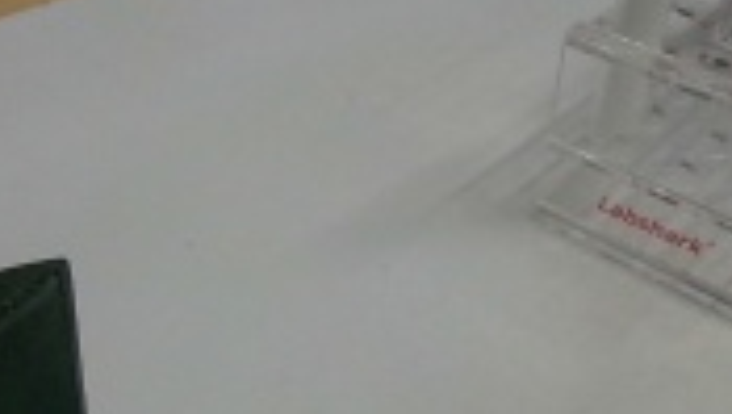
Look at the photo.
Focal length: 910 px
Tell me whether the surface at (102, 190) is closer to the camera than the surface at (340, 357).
no
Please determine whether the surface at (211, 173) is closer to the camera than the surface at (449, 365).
no
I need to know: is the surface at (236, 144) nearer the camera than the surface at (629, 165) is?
no
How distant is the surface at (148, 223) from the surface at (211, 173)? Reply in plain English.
Best guess: 3.4 cm.
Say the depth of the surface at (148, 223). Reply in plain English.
The surface at (148, 223) sits about 30.9 cm away.
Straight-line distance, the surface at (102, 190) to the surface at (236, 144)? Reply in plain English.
Roughly 5.2 cm.
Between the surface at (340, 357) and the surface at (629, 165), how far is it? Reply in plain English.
Estimated: 10.9 cm.
